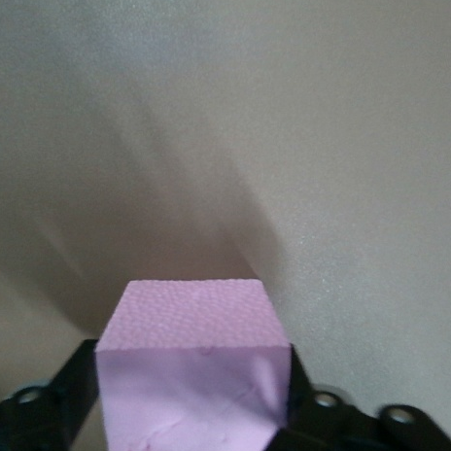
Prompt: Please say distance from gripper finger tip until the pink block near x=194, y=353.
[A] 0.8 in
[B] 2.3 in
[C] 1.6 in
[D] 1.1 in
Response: B

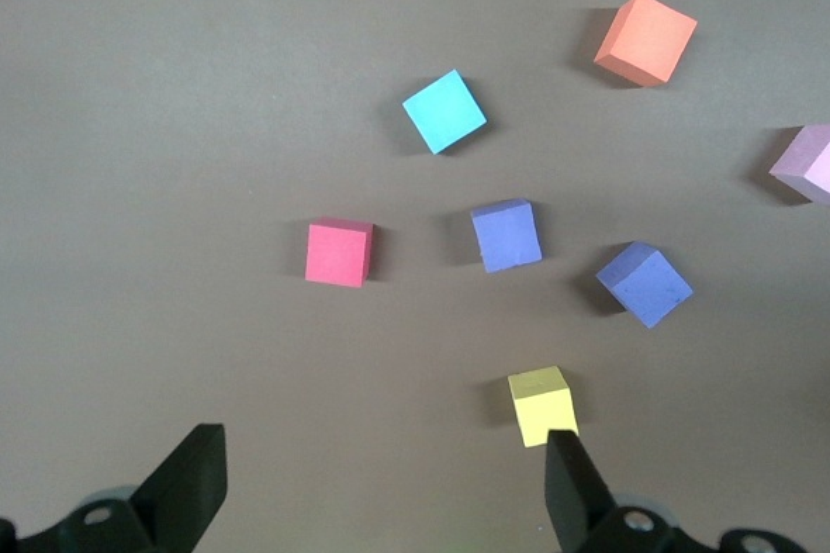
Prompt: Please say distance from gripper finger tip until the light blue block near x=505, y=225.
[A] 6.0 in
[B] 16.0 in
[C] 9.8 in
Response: B

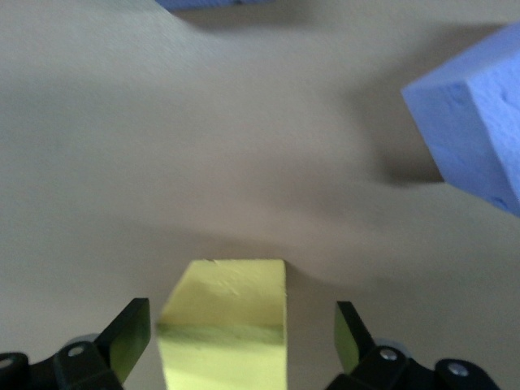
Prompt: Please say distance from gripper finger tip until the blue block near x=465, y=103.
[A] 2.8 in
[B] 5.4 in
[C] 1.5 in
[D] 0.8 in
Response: B

